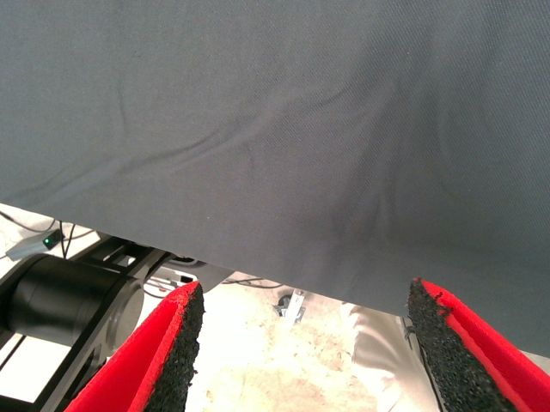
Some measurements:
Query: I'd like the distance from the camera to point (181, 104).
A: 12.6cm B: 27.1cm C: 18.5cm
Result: C
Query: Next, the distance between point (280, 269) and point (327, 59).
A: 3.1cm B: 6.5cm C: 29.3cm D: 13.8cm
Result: D
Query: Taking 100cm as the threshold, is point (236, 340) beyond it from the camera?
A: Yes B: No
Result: A
